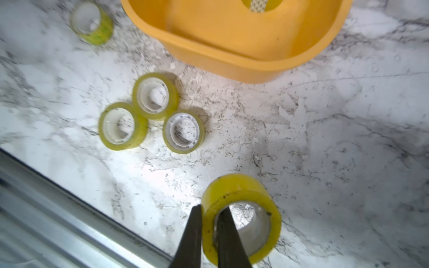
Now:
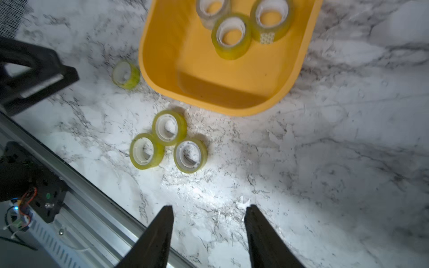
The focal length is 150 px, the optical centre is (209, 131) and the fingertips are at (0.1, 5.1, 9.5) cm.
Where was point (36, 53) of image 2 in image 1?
out of view
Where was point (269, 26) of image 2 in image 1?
out of view
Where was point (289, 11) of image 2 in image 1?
out of view
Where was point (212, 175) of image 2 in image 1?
[211, 157]
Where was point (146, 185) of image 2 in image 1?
[121, 171]
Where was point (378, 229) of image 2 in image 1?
[384, 206]
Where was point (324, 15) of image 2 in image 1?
out of view
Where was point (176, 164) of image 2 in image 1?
[166, 143]
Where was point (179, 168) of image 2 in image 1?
[170, 147]
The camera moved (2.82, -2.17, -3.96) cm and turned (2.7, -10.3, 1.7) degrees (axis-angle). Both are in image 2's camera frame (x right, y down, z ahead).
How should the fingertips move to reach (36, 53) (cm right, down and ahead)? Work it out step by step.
Same point in image 1: out of view, so can't triangulate
Depth by eye ≈ 10.4 cm
Right of the camera ≈ -12.0 cm
Down from the camera ≈ -5.0 cm
From the fingertips = (right, down, depth) − fingertips = (-12.0, -5.0, 10.4) − (0.1, 5.1, 9.5) = (-12.1, -10.1, 0.9) cm
Is that point where the fingertips would close? no
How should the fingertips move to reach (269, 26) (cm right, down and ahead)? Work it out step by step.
Same point in image 1: out of view, so can't triangulate
Depth by eye ≈ 17.9 cm
Right of the camera ≈ 7.1 cm
Down from the camera ≈ -11.6 cm
From the fingertips = (right, down, depth) − fingertips = (7.1, -11.6, 17.9) − (0.1, 5.1, 9.5) = (7.0, -16.7, 8.4) cm
Is that point where the fingertips would close? no
